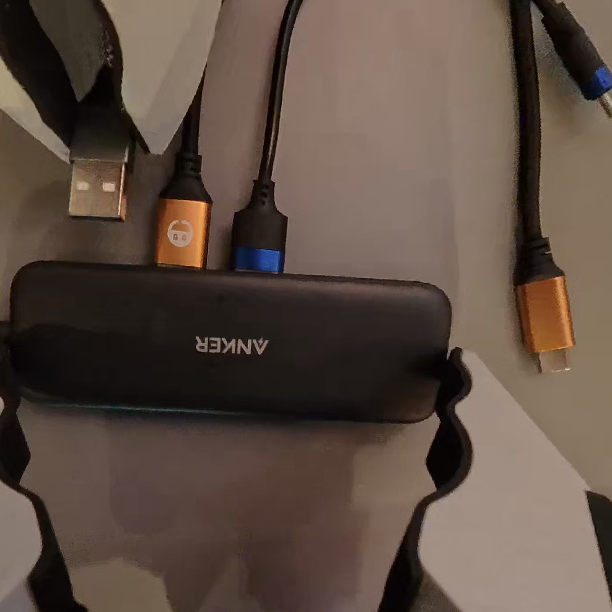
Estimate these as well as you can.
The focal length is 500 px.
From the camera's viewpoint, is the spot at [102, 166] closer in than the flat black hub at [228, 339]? yes
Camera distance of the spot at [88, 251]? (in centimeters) 14.1 cm
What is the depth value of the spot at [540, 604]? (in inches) 2.6 in
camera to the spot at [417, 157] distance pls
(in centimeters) 16.0 cm
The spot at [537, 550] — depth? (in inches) 2.9 in
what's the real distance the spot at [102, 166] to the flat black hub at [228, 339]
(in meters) 0.052 m
